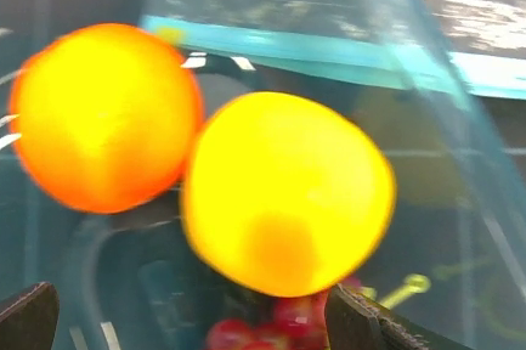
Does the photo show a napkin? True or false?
false
Is there a lemon in view? True or false?
true
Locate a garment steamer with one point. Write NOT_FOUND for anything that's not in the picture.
NOT_FOUND
